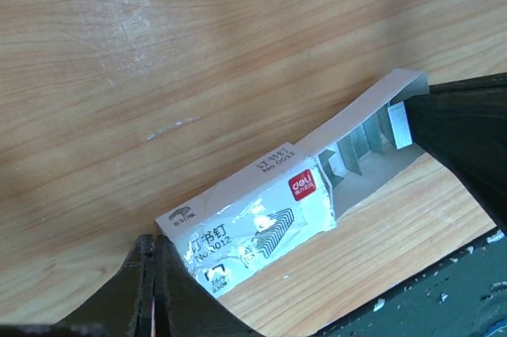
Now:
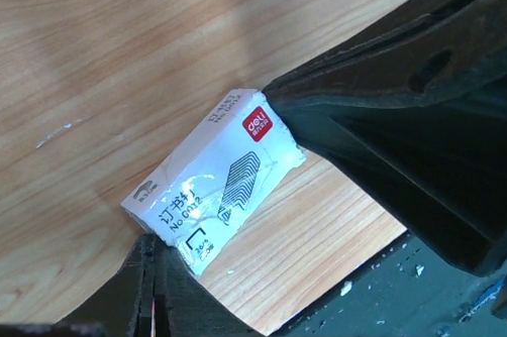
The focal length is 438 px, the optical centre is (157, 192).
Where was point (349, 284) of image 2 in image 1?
[382, 301]
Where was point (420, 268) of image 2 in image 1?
[445, 296]
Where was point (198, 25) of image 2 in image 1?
[308, 47]
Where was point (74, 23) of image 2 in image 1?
[203, 29]
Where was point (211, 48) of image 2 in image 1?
[314, 70]
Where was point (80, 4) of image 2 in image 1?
[212, 12]
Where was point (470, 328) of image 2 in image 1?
out of view
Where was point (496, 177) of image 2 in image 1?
out of view
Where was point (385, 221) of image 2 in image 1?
[425, 249]
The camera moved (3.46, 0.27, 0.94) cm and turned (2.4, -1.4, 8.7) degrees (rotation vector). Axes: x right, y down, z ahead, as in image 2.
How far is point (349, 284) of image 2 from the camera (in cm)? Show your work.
Same point in image 1: (382, 301)
Lens distortion: small
Without the rotation = (382, 301) rotated by (-2.4, 1.4, -8.7) degrees = (414, 285)
Shift in x = 414 - 349 = 65 px
Pixels from centre = 414 - 157 = 257 px
Depth = (focal length · move right - pixels from centre · move ahead) / shift = (438 · 3.46 - 257 · 0.94) / 65 = (1515.48 - 241.58) / 65 = 1273.9 / 65 = 19.6 cm
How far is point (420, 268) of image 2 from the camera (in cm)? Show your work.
Same point in image 1: (445, 296)
Lens distortion: small
Without the rotation = (445, 296) rotated by (-2.4, 1.4, -8.7) degrees = (477, 270)
Shift in x = 477 - 420 = 57 px
Pixels from centre = 477 - 157 = 320 px
Depth = (focal length · move right - pixels from centre · move ahead) / shift = (438 · 3.46 - 320 · 0.94) / 57 = (1515.48 - 300.8) / 57 = 1214.68 / 57 = 21.3 cm
